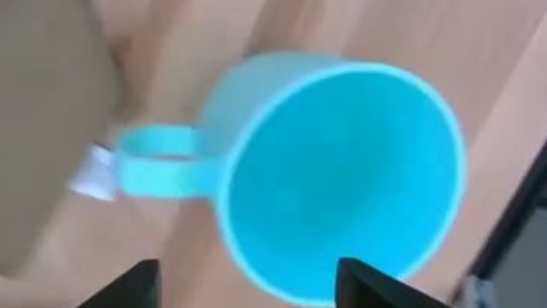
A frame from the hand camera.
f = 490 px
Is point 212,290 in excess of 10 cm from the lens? Yes
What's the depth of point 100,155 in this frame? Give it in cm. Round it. Estimated at 22 cm.
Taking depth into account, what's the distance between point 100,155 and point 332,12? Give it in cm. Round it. Best guess: 13 cm.
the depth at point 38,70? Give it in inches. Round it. It's roughly 8 in from the lens.
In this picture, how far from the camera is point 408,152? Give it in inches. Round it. Roughly 8 in.
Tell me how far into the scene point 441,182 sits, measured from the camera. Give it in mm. Depth: 180 mm.
